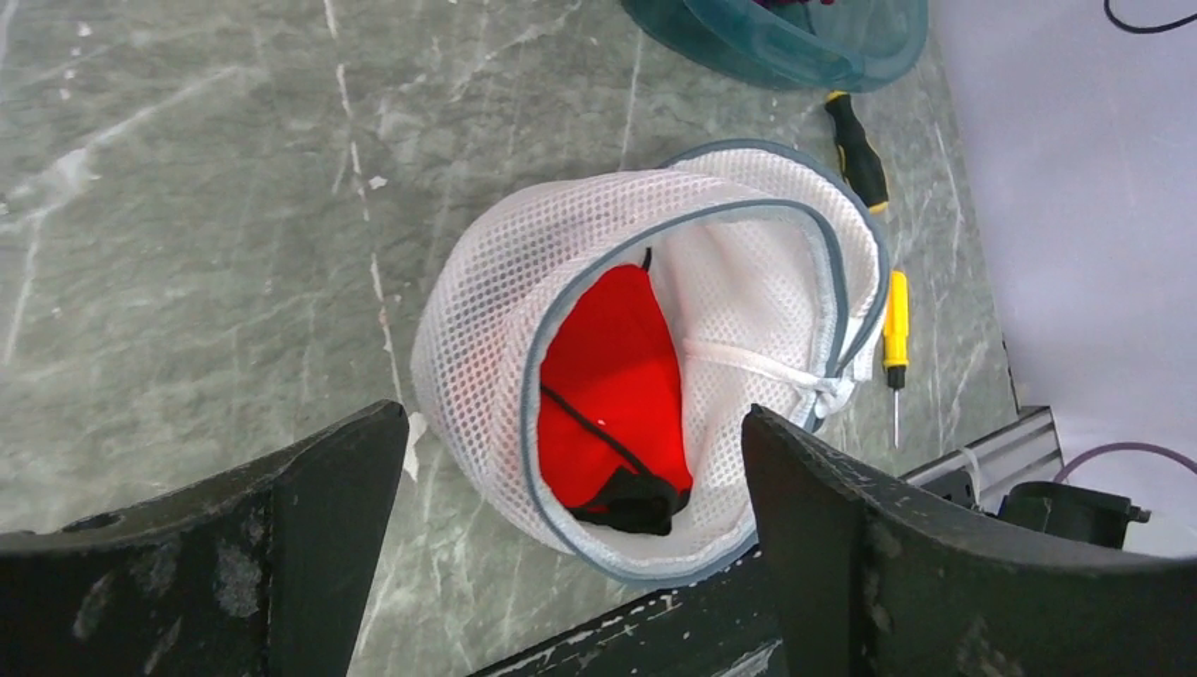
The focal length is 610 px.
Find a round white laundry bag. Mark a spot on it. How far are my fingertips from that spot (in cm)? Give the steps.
Where the fingertips would meet: at (571, 414), depth ≈ 14.9 cm
Round white laundry bag: at (795, 353), depth ≈ 29.6 cm
Ahead = object depth - fingertip depth = 29.6 - 14.9 = 14.7 cm
Right of the fingertips ≈ 10.2 cm
Down from the fingertips ≈ -1.2 cm
Total distance = √(ahead² + right² + down²) = √(14.7² + 10.2² + (-1.2)²) = 17.9 cm
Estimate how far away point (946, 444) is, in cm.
54.1
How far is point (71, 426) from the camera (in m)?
0.237
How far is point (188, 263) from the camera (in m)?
0.264
